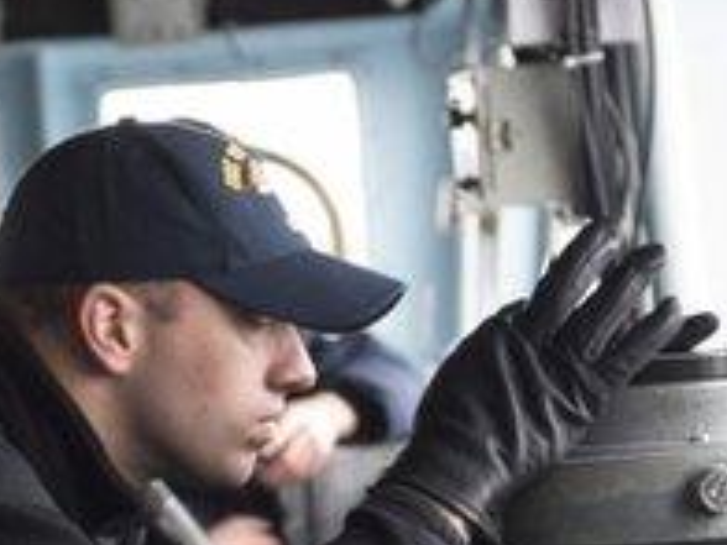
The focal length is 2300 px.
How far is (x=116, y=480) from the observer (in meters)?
2.23

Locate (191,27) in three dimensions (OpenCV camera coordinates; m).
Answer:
(-0.48, -0.69, 6.48)

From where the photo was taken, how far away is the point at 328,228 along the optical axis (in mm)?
6696

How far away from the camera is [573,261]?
205 centimetres

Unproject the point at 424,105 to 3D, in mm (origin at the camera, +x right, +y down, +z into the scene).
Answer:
(181, -491, 6764)

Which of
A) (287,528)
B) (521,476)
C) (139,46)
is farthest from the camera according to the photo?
(139,46)

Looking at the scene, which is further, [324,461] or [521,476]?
[324,461]

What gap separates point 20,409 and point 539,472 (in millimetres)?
565

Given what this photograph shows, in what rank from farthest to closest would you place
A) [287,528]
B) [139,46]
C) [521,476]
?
1. [139,46]
2. [287,528]
3. [521,476]

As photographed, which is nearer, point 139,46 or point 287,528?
point 287,528

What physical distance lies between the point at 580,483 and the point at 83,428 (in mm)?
566

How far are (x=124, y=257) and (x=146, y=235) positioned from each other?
36 millimetres

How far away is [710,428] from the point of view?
74.1 inches

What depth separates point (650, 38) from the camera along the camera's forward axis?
13.3 feet

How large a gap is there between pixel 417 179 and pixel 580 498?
4901 mm

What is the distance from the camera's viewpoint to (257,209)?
232 centimetres

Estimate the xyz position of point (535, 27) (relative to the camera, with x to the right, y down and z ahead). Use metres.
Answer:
(0.31, -0.43, 4.06)

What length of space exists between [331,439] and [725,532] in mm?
2178

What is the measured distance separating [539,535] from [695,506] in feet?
0.50

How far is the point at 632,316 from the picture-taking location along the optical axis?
6.61 feet

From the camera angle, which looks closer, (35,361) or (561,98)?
(35,361)

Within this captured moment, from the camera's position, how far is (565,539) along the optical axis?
1887 mm

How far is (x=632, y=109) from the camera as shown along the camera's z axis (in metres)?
4.14
